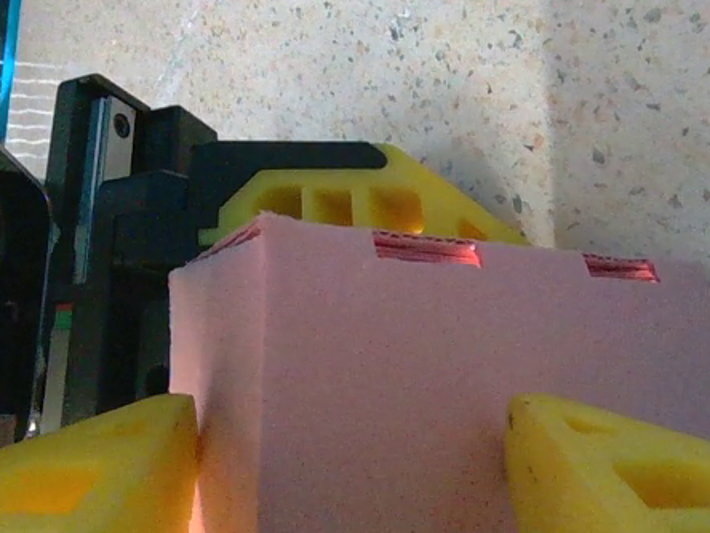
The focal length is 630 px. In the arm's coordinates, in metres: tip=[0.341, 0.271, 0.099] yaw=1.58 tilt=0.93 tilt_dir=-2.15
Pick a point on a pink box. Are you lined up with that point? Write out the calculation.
Pink box: at (437, 364)
Spot straight below the gripper: (623, 334)
Offset right in the picture ≈ 0.012 m (measured parallel to the ground, though from here the point appears left of the landing spot)
Offset up in the picture ≈ 0.010 m (measured parallel to the ground, though from here the point appears below the landing spot)
Picture right, in the arm's axes = (cos(yaw), sin(yaw)) = (cos(1.58), sin(1.58)) = (-0.009, 1.000)
Picture up, in the arm's axes = (-sin(yaw), cos(yaw)) = (-1.000, -0.009)
Move = offset right × picture right + offset up × picture up = 0.012 × (-0.009, 1.000) + 0.010 × (-1.000, -0.009) = (-0.010, 0.012) m
Target = tip + move = (0.341, 0.271) + (-0.010, 0.012) = (0.331, 0.283) m
Distance to move = √((-0.010)² + 0.012²) = 0.016 m
Lined up (within 0.02 m)? 0.016 < 0.02, so yes
